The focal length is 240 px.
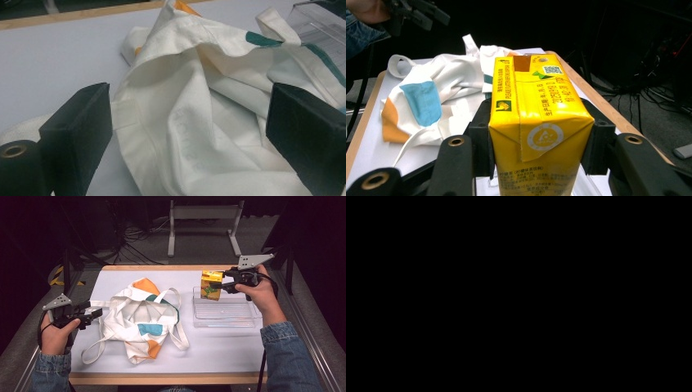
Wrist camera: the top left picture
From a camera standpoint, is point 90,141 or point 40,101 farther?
point 40,101

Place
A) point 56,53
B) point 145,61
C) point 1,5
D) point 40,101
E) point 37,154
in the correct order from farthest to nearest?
point 1,5
point 56,53
point 40,101
point 145,61
point 37,154

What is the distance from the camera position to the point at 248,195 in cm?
15.9

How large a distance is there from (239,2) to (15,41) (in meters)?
0.474

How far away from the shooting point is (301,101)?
84 millimetres

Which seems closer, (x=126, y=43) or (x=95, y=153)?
(x=95, y=153)

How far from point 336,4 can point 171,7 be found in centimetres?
47.0

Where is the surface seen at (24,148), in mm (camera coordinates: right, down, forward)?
(-43, 15, 69)

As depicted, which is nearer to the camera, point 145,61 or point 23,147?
point 23,147

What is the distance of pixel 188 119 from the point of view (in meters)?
0.190

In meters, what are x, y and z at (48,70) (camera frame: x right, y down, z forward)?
(-0.160, -0.035, 0.309)

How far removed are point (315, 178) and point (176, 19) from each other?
180mm

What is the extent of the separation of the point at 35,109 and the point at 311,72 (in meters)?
0.350

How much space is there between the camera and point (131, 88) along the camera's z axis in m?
0.231

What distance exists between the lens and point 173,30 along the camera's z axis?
8.44 inches

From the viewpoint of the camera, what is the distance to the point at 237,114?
1.023ft

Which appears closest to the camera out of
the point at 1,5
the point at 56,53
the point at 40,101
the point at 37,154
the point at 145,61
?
the point at 37,154

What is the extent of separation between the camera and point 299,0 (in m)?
0.669

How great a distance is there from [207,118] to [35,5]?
1.847 metres

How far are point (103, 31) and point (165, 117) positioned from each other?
0.231 m

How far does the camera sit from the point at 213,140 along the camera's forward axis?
183 millimetres

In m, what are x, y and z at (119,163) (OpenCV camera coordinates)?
(-0.054, 0.066, 0.238)

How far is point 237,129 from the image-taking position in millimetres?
291
